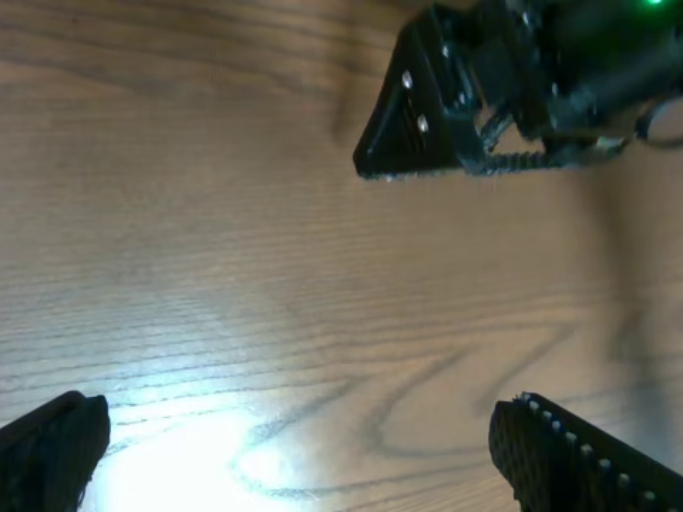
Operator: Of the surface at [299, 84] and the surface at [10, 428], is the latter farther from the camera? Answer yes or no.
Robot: No.
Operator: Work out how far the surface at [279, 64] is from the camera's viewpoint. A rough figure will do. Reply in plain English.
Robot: It's roughly 11in from the lens.
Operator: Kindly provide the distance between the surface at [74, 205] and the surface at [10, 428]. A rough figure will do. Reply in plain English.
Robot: I get 7in.
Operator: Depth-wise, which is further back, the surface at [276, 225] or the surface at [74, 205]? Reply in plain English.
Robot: I think the surface at [276, 225].
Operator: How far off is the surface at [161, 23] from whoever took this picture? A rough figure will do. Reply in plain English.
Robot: I'd estimate 9in.
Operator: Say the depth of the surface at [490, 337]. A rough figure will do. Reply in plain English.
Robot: Close to 14in.
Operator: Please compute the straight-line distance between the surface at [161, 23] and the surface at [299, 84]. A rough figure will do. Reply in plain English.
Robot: It's about 3in.
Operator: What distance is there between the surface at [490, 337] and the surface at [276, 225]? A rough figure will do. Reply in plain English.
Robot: About 7in, straight-line.
